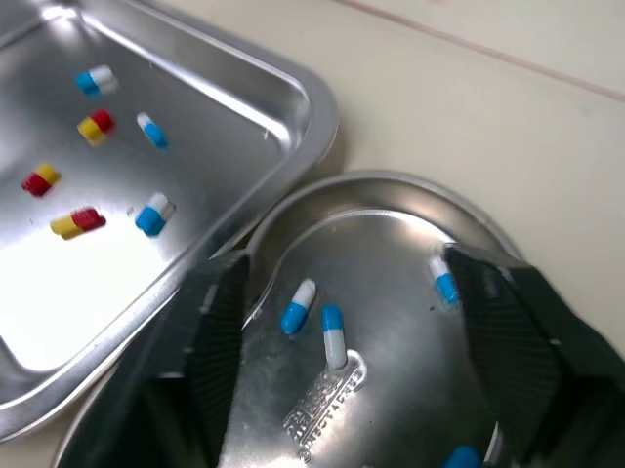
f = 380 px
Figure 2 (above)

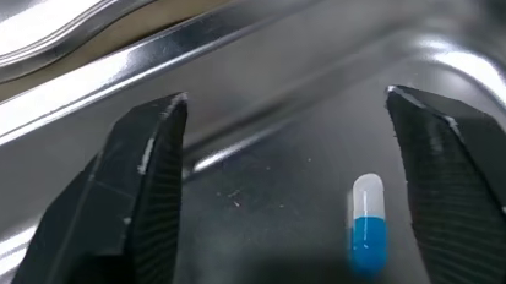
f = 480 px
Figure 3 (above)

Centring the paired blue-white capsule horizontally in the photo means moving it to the left.
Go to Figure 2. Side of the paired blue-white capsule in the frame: left.
